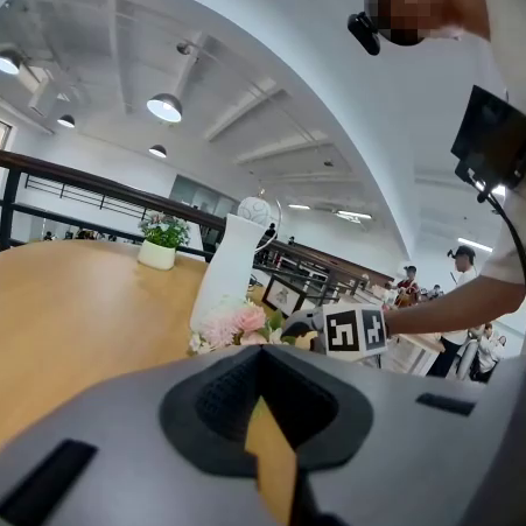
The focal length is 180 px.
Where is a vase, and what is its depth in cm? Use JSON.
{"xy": [230, 268], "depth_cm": 30.4}
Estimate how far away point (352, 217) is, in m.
5.189
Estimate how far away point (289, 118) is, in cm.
293.6
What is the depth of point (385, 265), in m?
4.725
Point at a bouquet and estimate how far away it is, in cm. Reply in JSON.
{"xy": [238, 322], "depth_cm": 22.8}
